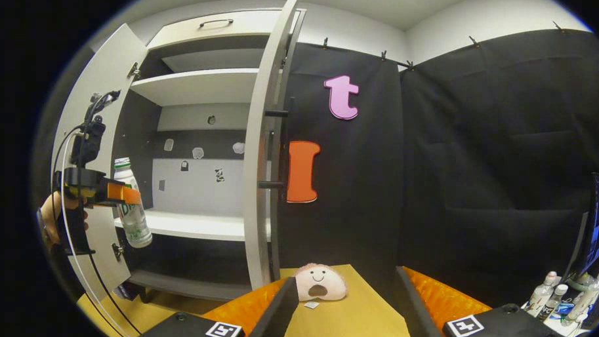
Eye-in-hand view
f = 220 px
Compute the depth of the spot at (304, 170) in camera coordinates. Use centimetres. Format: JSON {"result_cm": 105.8}
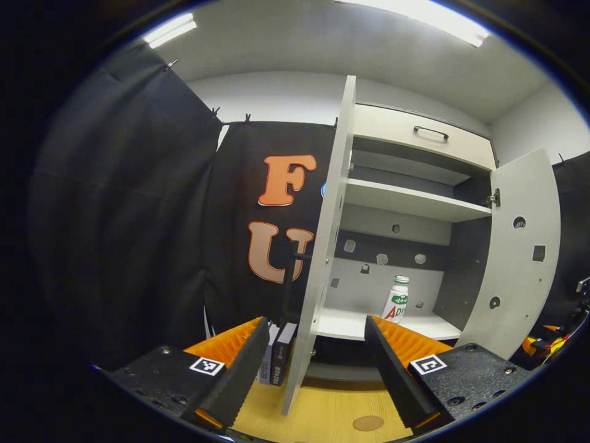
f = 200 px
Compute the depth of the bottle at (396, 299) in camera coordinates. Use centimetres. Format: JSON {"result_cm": 40.9}
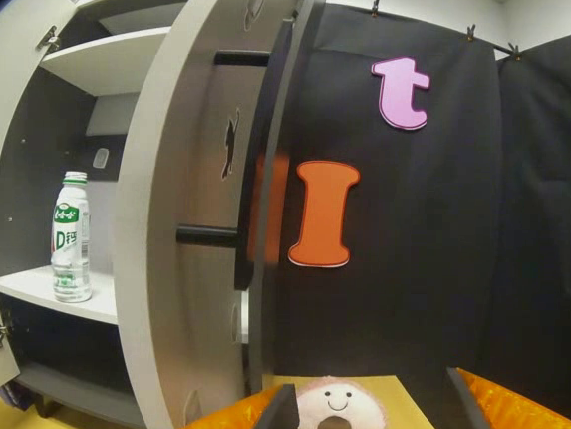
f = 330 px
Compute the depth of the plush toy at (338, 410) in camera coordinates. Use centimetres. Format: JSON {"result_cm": 54.3}
